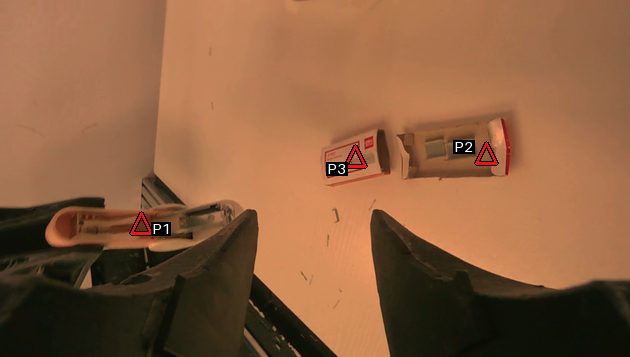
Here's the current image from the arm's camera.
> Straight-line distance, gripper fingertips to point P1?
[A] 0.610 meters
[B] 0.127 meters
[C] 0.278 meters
B
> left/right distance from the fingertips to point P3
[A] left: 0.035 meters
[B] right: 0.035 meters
B
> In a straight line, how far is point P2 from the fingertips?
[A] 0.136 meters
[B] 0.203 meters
A
